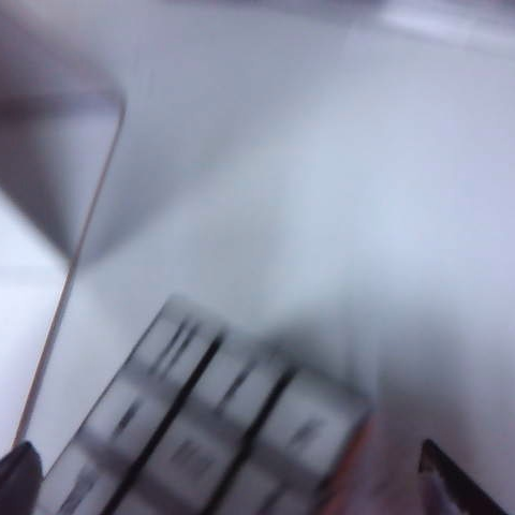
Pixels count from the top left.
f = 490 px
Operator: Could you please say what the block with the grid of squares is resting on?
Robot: A pale, whitish surface
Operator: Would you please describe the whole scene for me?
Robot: A block with a grid of pale squares bearing dark marks, and a reddish-orange side, sits on a whitish surface between two dark gripper tips. On the left is a flat, pale or reflective shape with a thin brownish edge. The picture is blurry, with soft grey shadows across the surface.
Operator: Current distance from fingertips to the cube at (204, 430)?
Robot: about 1.1 cm
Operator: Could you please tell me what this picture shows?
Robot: It is a blurry close-up of a cube-like object with pale, marked squares on a whitish surface, with dark gripper tips at the bottom corners.
